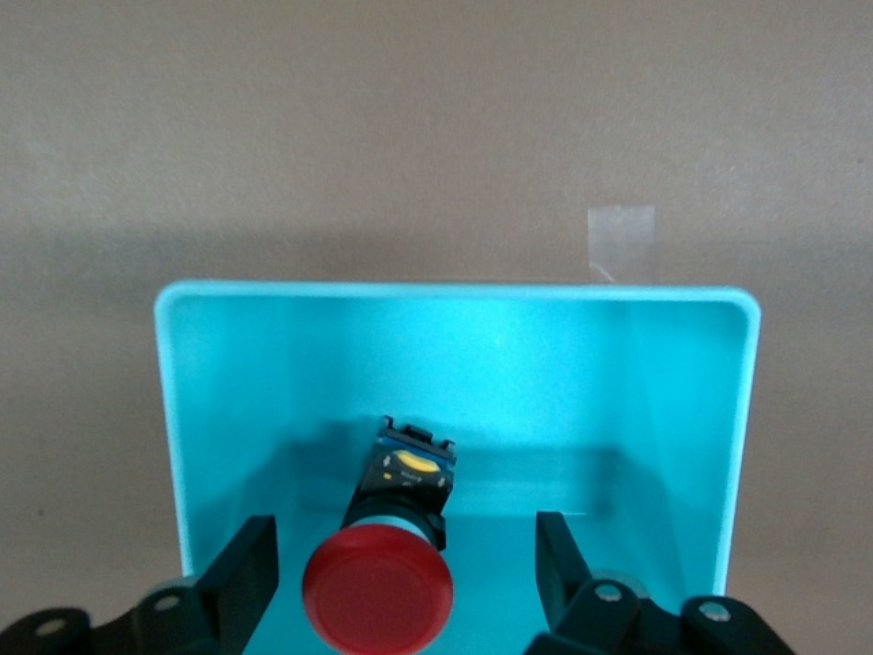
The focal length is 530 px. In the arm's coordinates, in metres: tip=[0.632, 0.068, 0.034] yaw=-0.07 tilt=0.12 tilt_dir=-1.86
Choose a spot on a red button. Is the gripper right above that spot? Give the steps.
Red button: at (377, 583)
Where the gripper would land: (407, 533)
Offset right in the image ≈ -0.004 m
Offset up in the image ≈ 0.011 m, after correcting for the viewing angle (in raw pixels, the point is below the landing spot)
Image right, in the arm's axes = (cos(yaw), sin(yaw)) = (cos(-0.07), sin(-0.07)) = (0.998, -0.070)
Image up, in the arm's axes = (-sin(yaw), cos(yaw)) = (0.070, 0.998)
Move = offset right × image right + offset up × image up = -0.004 × (0.998, -0.070) + 0.011 × (0.070, 0.998) = (-0.003, 0.011) m
New position = tip + move = (0.632, 0.068) + (-0.003, 0.011) = (0.629, 0.079) m
Length of the move = √((-0.003)² + 0.011²) = 0.011 m
Lined up (within 0.02 m)? 0.011 < 0.02, so yes
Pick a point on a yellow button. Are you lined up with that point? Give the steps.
Yellow button: at (416, 463)
Where the gripper would land: (407, 533)
Offset right in the image ≈ 0.004 m
Offset up in the image ≈ 0.021 m
Image right, in the arm's axes = (cos(yaw), sin(yaw)) = (cos(-0.07), sin(-0.07)) = (0.998, -0.070)
Image up, in the arm's axes = (-sin(yaw), cos(yaw)) = (0.070, 0.998)
Move = offset right × image right + offset up × image up = 0.004 × (0.998, -0.070) + 0.021 × (0.070, 0.998) = (0.005, 0.021) m
New position = tip + move = (0.632, 0.068) + (0.005, 0.021) = (0.637, 0.089) m
Length of the move = √(0.005² + 0.021²) = 0.022 m
Lined up (within 0.02 m)? 0.022 ≥ 0.02, so no
